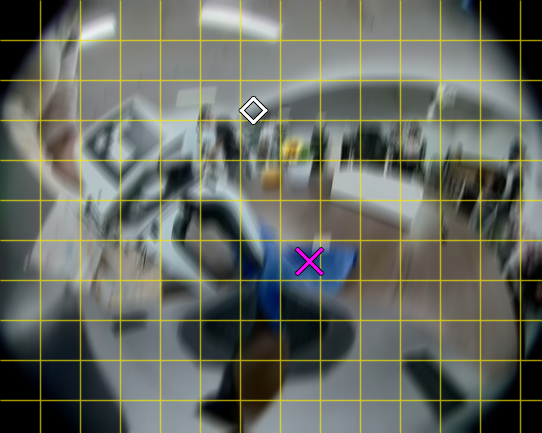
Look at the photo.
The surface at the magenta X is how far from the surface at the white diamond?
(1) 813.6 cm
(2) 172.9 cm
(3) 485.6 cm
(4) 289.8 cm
3
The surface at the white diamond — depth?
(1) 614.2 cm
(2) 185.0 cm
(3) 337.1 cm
3
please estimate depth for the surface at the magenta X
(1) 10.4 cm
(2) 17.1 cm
2
